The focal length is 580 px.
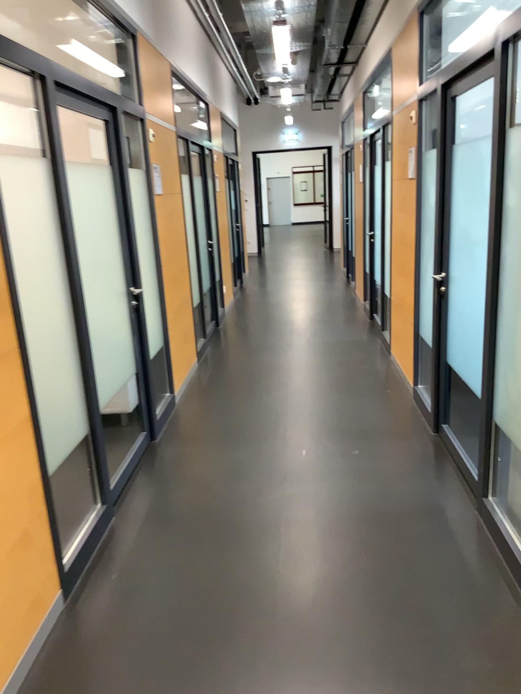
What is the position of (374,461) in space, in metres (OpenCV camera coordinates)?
(0.66, 0.70, 3.34)

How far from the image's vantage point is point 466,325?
291 cm

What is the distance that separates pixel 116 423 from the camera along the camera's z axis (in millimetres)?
3486

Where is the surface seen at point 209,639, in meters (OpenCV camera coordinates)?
(-0.18, 1.09, 2.09)

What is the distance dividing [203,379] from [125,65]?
2.43 m

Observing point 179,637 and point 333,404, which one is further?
point 333,404

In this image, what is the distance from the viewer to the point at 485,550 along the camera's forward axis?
248 centimetres

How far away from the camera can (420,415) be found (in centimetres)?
384

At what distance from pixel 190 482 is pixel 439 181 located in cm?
219

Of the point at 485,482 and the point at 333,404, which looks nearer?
the point at 485,482

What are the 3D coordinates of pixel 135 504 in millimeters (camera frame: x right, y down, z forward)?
(-646, 862, 3025)

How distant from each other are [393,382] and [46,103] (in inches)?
125

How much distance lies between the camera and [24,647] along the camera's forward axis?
201 cm

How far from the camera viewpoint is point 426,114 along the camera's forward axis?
127 inches

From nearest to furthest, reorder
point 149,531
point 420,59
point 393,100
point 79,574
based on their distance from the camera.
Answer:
point 79,574, point 149,531, point 420,59, point 393,100

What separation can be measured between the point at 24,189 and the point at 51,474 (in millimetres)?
1084

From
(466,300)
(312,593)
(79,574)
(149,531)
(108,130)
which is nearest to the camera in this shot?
(312,593)

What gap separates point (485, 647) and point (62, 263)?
2.19 metres

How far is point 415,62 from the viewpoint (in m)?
3.97

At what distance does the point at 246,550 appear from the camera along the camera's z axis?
2586 millimetres

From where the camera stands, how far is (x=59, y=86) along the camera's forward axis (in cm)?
255

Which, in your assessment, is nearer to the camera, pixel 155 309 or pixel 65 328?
pixel 65 328

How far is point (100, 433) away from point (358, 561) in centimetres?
137
